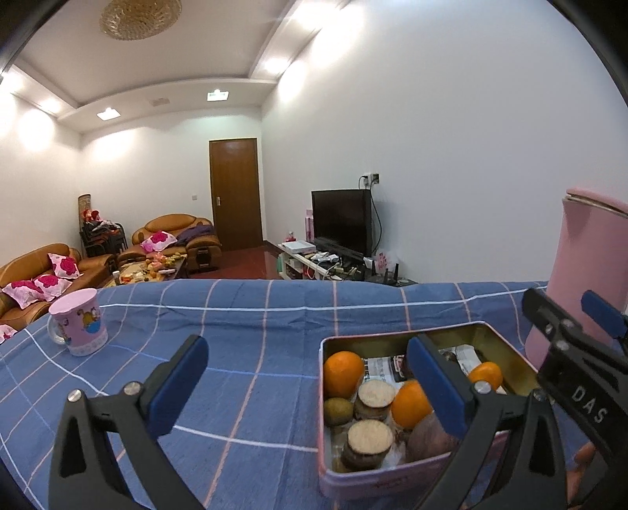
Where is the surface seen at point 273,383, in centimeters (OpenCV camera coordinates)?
(-3.5, 12.1, 23.2)

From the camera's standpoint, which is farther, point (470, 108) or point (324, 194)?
point (324, 194)

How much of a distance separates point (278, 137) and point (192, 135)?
1.72 meters

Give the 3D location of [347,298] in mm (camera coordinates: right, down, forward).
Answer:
(52, 38, 302)

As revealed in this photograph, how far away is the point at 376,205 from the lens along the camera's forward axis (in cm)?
158.2

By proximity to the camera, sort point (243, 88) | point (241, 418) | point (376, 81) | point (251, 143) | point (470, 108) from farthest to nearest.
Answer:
point (251, 143), point (243, 88), point (376, 81), point (470, 108), point (241, 418)

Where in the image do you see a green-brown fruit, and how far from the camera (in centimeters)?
[338,411], 17.4 centimeters

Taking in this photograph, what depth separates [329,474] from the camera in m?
0.10

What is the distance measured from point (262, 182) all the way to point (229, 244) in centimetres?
132.3

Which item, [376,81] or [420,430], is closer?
[420,430]

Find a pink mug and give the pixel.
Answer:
[79,322]

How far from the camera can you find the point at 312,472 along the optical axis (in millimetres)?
131

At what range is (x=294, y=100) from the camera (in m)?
2.47

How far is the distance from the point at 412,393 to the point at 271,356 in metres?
0.17

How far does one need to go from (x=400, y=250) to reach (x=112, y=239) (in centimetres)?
388.5

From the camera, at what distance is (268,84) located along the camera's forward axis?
9.538 feet

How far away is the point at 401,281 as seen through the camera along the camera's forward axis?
1.36 meters

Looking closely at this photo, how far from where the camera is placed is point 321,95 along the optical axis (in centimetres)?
191.4

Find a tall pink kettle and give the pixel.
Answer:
(581, 271)

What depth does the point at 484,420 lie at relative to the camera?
0.04 m

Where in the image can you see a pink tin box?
[393,481]
